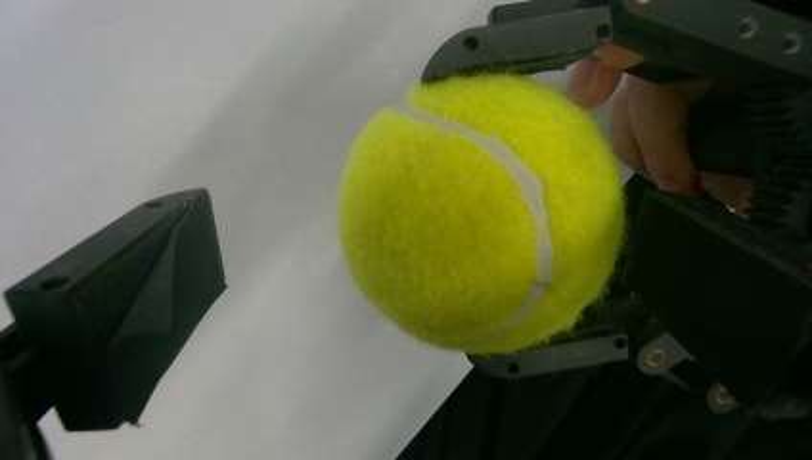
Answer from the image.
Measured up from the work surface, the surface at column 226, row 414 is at 0.0 cm.
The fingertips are 9.1 cm off the work surface.
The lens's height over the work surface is 19.1 cm.
